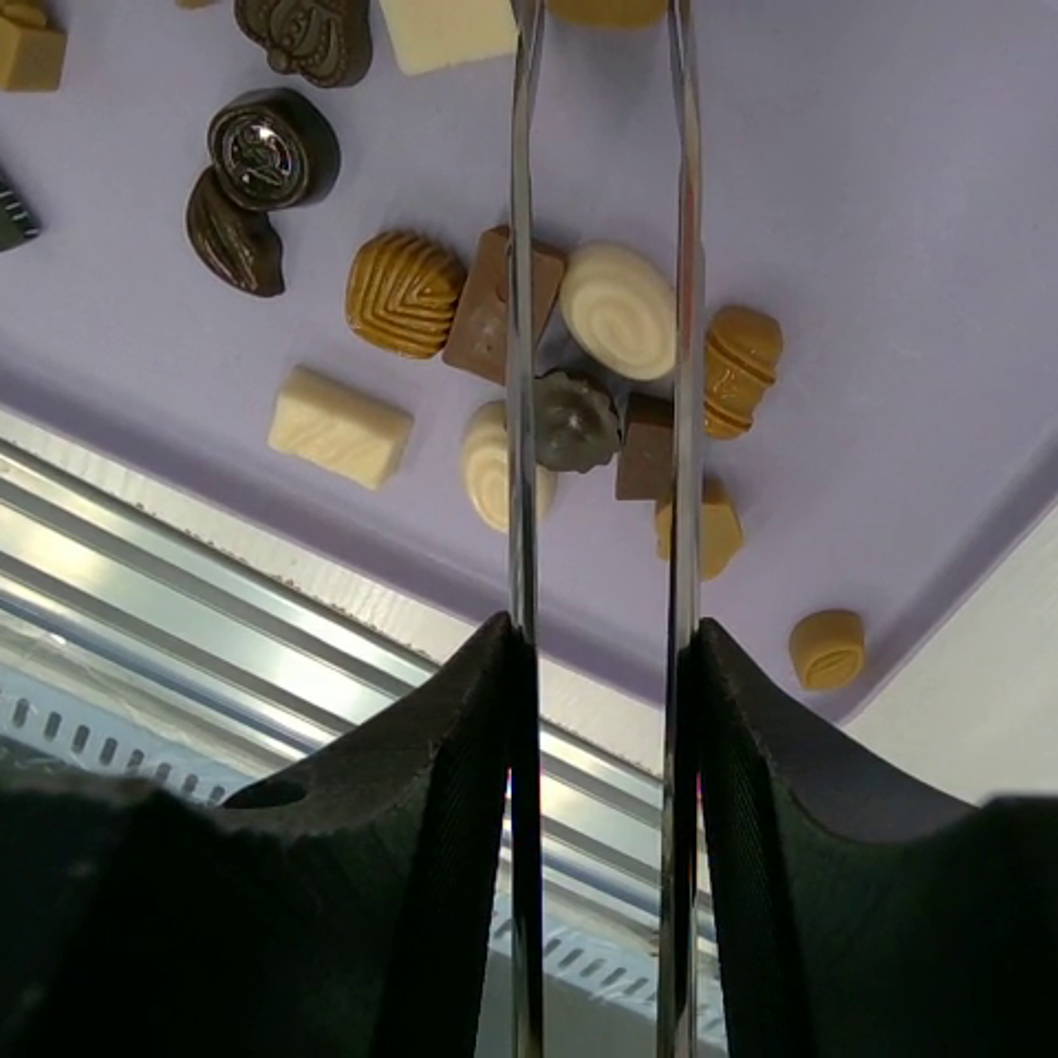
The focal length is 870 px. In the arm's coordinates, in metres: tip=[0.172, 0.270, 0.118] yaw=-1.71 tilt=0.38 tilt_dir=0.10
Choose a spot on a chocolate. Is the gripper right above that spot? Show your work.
Chocolate: at (276, 155)
Spot straight below the gripper: (640, 438)
Gap right in the picture ≈ -0.086 m
Gap up in the picture ≈ 0.067 m
Picture right, in the arm's axes = (cos(yaw), sin(yaw)) = (cos(-1.71), sin(-1.71)) = (-0.139, -0.990)
Picture up, in the arm's axes = (-sin(yaw), cos(yaw)) = (0.990, -0.139)
Move = gap right × picture right + gap up × picture up = -0.086 × (-0.139, -0.990) + 0.067 × (0.990, -0.139) = (0.078, 0.076) m
New position = tip + move = (0.172, 0.270) + (0.078, 0.076) = (0.250, 0.346) m
Distance to move = √(0.078² + 0.076²) = 0.109 m
Lined up (within 0.02 m)? 0.109 ≥ 0.02, so no
